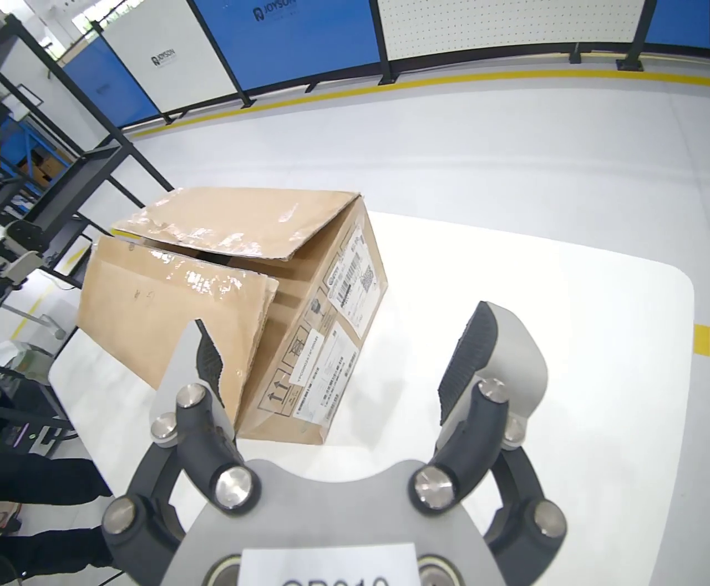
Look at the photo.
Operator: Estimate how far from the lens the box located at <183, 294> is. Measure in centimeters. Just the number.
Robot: 22.6
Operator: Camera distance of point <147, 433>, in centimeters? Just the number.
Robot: 39.5
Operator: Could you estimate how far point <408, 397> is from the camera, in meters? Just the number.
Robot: 0.307
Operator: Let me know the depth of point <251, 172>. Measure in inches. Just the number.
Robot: 76.9
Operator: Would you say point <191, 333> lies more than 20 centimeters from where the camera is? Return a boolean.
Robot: False
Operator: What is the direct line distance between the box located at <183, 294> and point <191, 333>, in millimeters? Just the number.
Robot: 146
